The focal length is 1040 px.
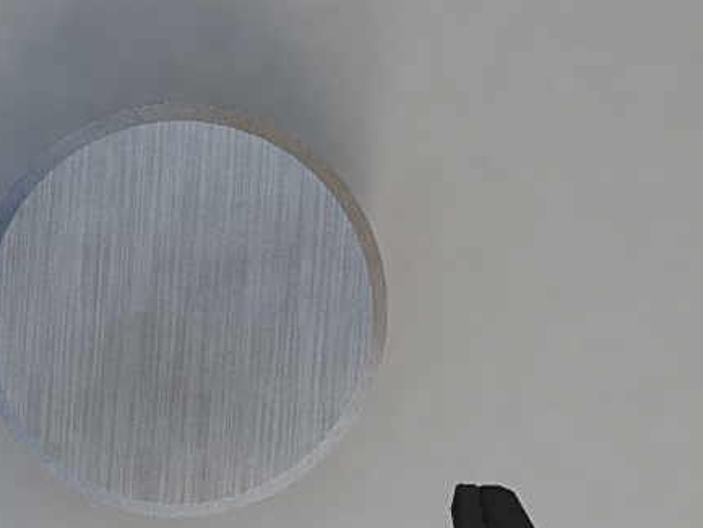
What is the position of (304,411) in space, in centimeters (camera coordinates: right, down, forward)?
(-1.0, 3.0, 21.3)

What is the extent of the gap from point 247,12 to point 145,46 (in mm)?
25

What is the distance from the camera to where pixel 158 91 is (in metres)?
0.237

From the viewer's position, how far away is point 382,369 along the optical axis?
0.251 metres

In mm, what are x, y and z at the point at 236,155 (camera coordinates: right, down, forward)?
(-23, -22, 207)

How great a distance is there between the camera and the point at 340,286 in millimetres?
212

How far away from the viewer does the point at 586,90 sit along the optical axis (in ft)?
0.837

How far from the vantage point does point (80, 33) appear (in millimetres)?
233

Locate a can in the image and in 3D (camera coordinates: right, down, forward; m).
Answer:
(179, 309), at (-0.034, 0.009, 0.207)

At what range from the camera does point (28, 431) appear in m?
0.203

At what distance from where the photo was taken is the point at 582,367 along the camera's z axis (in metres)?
0.260

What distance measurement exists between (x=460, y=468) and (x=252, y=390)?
2.72 inches

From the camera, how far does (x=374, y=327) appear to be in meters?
0.215
